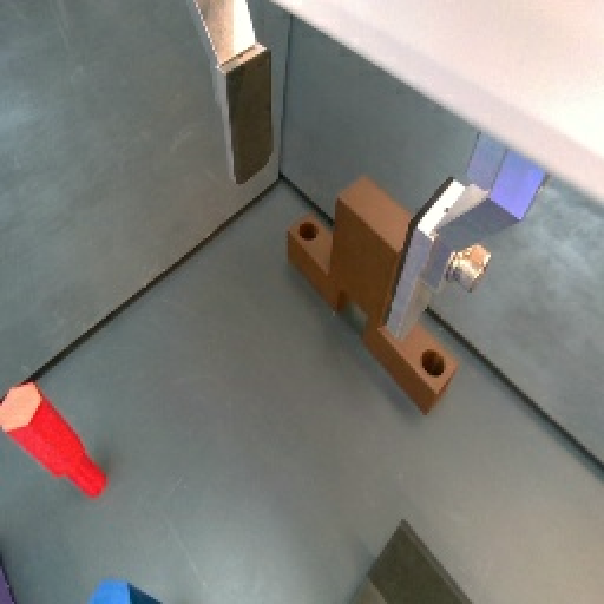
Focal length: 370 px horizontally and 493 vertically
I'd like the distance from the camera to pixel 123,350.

33.7 cm.

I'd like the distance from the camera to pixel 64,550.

25.9 cm.

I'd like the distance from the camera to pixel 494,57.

6.5 cm.

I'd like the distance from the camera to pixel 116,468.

28.7 cm.

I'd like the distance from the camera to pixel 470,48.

6.6 cm.

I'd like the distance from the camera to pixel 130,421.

30.5 cm.

